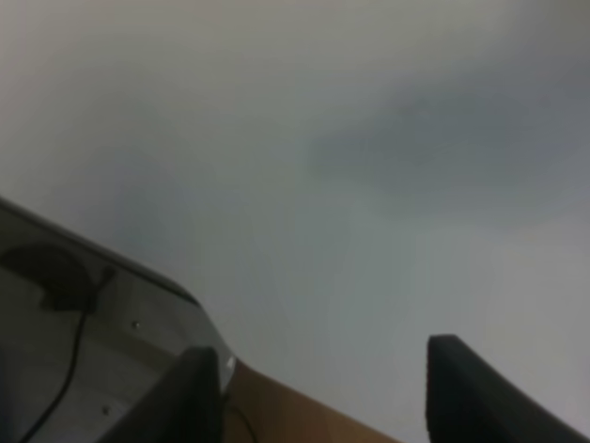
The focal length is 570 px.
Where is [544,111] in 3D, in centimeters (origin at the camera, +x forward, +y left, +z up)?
(27.8, -12.0, 5.3)

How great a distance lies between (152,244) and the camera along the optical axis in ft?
0.969

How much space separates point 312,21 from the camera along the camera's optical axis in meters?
0.270

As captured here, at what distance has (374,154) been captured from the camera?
28.4 cm

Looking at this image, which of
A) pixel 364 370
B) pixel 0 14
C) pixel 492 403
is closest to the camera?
pixel 492 403

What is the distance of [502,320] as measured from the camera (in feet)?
0.990

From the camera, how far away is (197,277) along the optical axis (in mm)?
299

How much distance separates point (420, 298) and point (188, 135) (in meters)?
0.145

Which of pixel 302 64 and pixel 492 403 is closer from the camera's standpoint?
pixel 492 403

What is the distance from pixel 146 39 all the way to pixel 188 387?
0.712ft

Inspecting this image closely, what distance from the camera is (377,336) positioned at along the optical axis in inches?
12.01

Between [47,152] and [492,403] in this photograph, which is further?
[47,152]

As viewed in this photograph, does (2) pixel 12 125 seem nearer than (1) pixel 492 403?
No

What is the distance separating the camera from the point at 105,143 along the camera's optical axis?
0.935 feet

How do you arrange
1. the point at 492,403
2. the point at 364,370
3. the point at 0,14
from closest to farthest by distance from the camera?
the point at 492,403
the point at 0,14
the point at 364,370

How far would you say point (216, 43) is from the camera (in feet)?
0.896

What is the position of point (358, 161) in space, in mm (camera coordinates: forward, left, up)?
(284, -32, 30)

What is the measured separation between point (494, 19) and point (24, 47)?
0.222m

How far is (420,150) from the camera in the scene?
0.283m

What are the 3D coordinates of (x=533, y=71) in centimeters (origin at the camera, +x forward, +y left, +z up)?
(27.4, -11.3, 7.1)

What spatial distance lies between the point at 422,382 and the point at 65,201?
209mm

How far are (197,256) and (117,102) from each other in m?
0.085

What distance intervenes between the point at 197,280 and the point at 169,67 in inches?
4.24
